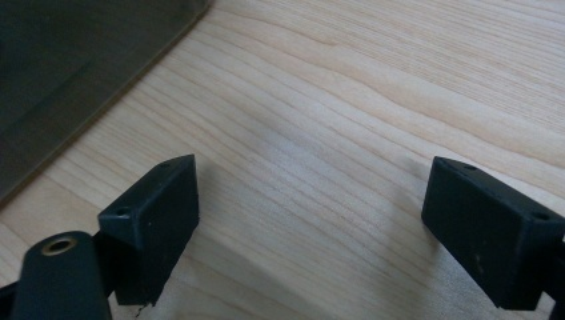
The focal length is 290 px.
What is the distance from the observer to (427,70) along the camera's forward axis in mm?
133

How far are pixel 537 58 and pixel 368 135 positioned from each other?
96 millimetres

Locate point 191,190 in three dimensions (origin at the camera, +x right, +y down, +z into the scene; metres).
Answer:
(-0.027, 0.009, 0.085)

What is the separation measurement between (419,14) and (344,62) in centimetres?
5.6

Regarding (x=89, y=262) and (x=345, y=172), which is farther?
(x=345, y=172)

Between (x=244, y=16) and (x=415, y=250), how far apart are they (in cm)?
13.6

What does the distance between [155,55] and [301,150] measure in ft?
0.277

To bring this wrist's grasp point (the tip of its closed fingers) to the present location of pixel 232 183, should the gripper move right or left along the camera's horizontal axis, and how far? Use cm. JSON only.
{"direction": "left", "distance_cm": 2.7}

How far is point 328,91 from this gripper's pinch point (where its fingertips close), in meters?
0.042

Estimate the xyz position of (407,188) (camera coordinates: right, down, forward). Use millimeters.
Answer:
(46, 11, 106)

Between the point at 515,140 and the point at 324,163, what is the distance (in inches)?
3.06

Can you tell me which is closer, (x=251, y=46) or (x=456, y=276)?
(x=456, y=276)

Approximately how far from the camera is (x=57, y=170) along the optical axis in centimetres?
11.1

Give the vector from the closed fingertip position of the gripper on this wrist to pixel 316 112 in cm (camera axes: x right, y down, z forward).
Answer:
(0.6, -2.6, 1.0)

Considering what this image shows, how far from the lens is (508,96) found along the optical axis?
12.6cm

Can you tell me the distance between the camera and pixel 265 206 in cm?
10.4

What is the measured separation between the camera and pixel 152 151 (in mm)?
114

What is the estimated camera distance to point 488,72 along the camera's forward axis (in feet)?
0.435

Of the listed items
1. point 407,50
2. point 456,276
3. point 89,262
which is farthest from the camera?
point 407,50

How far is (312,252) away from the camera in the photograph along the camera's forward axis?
9.6 centimetres

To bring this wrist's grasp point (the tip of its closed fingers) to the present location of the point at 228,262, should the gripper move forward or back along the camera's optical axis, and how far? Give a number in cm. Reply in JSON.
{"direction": "back", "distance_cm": 1.8}

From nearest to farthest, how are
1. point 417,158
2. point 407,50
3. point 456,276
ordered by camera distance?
point 456,276, point 417,158, point 407,50

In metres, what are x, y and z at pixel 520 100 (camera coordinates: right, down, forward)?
(0.103, -0.026, 0.125)

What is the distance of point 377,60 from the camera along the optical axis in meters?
0.136

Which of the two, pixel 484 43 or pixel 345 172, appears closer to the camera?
pixel 345 172

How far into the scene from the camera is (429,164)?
111mm
